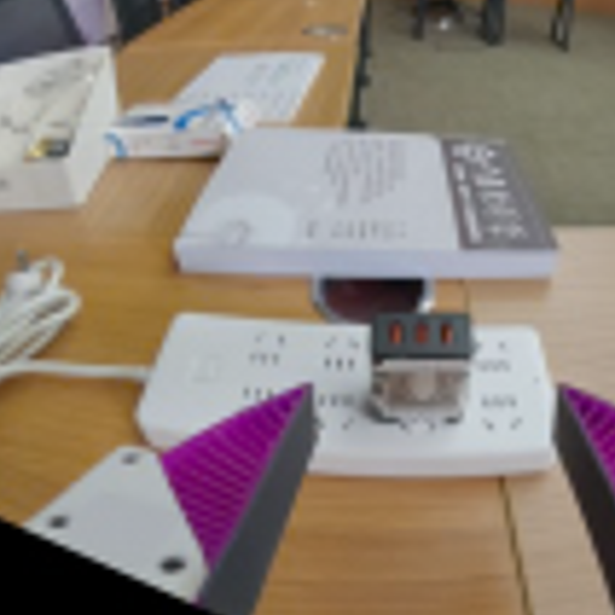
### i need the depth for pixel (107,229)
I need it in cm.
43.7 cm

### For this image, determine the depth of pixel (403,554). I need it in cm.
22.1 cm

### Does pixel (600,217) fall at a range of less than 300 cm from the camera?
yes

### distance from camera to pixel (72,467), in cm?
26.4 cm

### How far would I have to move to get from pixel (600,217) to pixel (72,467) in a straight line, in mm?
1810 mm

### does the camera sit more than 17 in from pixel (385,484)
no

